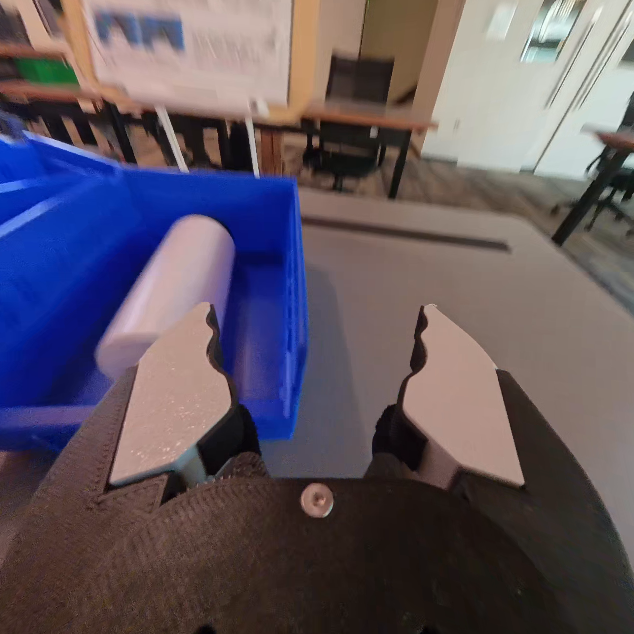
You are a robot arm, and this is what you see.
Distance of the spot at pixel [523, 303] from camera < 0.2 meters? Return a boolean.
false
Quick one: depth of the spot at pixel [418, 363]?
~0.09 meters
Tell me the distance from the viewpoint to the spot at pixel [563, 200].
~3.02 meters
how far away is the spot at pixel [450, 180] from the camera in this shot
~3.31 meters
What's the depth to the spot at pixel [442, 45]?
~3.46 meters
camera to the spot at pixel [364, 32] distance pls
~4.12 meters
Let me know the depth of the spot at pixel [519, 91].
~3.38 meters
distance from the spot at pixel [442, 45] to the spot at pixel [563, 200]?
~2.54 meters
